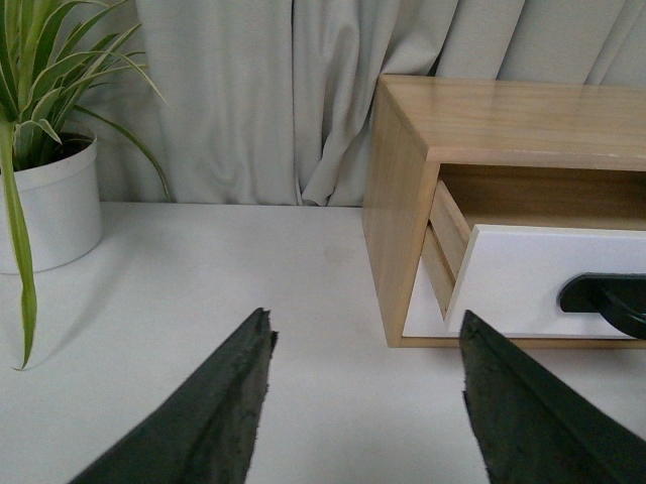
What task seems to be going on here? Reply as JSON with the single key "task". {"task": "opening or closing a drawer"}
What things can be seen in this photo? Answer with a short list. potted plant, curtain, wooden cabinet with drawer, white surface, gripper fingers
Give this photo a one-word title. Drawer
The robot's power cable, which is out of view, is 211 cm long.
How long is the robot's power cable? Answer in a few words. 211 cm
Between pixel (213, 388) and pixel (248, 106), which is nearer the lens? pixel (213, 388)
